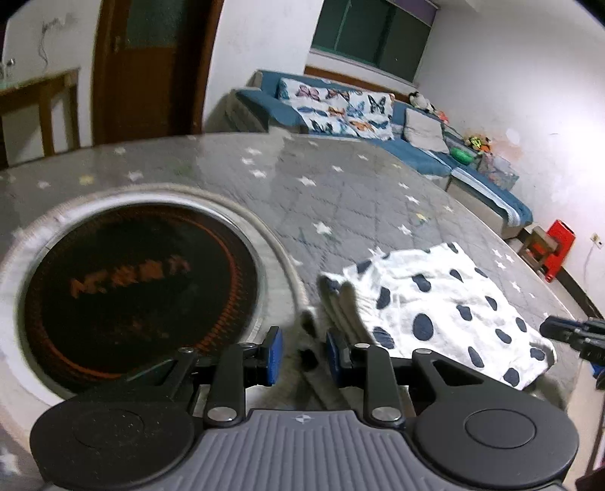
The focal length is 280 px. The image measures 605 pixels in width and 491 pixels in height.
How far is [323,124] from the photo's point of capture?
1855 millimetres

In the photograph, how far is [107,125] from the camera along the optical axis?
156.4 cm

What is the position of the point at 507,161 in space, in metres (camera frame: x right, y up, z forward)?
(2.115, 1.098, 2.211)

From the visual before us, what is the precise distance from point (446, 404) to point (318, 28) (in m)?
3.31

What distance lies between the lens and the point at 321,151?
1.747 ft

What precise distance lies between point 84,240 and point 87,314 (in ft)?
0.31

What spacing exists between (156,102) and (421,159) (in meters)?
2.22

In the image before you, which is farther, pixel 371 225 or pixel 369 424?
pixel 371 225

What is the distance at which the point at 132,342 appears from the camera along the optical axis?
0.17 meters

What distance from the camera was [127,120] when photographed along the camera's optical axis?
5.489 ft

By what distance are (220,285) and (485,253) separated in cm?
40.7

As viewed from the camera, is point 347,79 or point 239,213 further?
point 347,79

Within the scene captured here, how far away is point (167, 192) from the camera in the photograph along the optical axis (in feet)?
1.01

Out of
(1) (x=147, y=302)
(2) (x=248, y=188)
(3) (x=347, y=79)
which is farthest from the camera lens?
(3) (x=347, y=79)

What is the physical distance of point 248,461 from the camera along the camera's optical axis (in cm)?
4.6

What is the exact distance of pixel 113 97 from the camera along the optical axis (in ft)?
4.83

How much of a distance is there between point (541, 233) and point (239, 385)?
248.5cm

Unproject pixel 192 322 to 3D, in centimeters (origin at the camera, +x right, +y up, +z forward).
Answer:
(-8.3, -4.1, 19.4)

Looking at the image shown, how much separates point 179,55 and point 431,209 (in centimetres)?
219.3

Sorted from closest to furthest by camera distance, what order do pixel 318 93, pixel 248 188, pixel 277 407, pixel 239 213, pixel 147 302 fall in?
pixel 277 407 < pixel 147 302 < pixel 239 213 < pixel 248 188 < pixel 318 93

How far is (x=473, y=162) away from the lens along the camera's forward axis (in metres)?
2.46

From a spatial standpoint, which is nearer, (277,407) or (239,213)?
(277,407)

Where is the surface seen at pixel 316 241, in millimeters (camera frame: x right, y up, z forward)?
(12, 26, 297)
